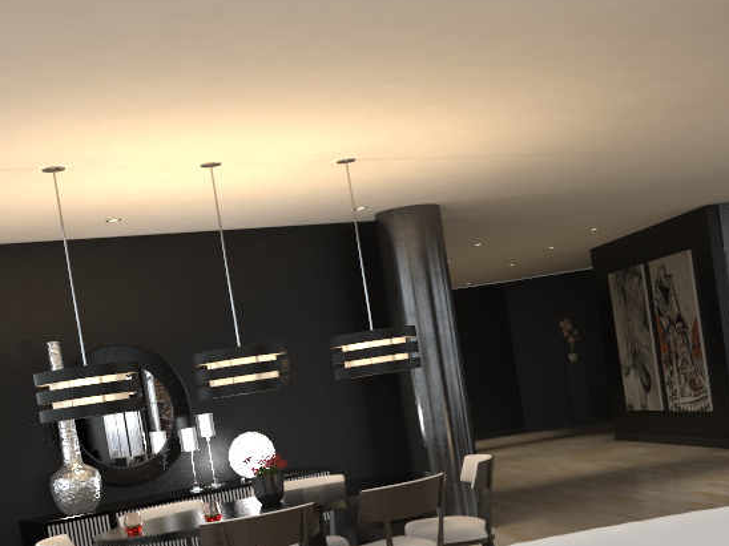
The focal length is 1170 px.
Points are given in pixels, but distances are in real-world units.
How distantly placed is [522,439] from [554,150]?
1197 cm

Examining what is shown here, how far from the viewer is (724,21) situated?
534 centimetres

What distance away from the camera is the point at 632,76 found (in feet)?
20.2

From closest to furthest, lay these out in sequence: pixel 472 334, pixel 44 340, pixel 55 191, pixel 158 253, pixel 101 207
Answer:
pixel 55 191, pixel 101 207, pixel 44 340, pixel 158 253, pixel 472 334

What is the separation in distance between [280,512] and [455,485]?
3.85 metres

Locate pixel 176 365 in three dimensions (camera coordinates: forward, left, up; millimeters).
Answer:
(9123, 1449, -724)

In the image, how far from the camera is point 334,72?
17.3 feet

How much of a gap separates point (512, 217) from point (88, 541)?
17.8ft

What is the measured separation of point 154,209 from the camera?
8103 mm

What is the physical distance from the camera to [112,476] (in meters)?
8.69

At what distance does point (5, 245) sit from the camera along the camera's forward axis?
28.3 feet

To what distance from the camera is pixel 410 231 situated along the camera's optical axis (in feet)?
31.7

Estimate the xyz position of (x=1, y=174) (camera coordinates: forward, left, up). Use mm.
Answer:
(6359, 1888, 499)

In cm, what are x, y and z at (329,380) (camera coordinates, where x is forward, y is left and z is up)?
(979, 29, -90)

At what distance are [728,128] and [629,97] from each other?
181 centimetres

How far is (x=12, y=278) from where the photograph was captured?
8.60m

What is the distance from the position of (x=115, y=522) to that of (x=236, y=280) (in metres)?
2.30

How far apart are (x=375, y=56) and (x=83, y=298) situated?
14.5 feet

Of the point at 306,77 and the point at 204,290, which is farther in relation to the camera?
the point at 204,290

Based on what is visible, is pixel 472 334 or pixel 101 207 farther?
pixel 472 334

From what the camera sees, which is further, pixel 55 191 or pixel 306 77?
pixel 55 191

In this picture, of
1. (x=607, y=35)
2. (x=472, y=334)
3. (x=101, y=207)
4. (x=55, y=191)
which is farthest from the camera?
(x=472, y=334)

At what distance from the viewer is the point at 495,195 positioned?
985cm
